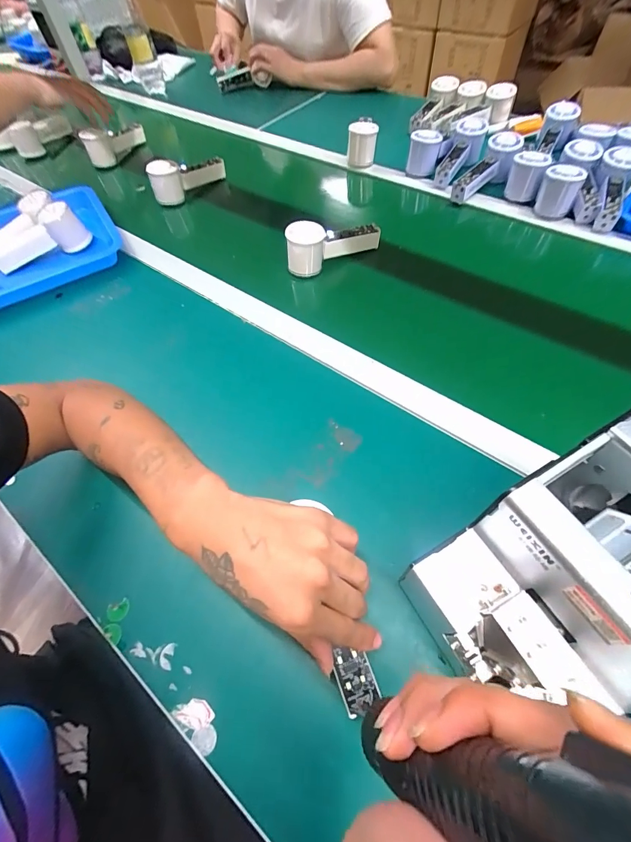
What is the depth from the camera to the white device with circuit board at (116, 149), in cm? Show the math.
Edge pixels: (82, 144), (146, 138)
Actual size parallel to the image plane ≈ 14.6 cm
Apparent size = √((146 - 82)² + (144 - 138)²) = 64 px
Focal length ≈ 360 px
Distance = focal length · actual size / apparent size = 360 · 14.6 / 64 = 82.1 cm
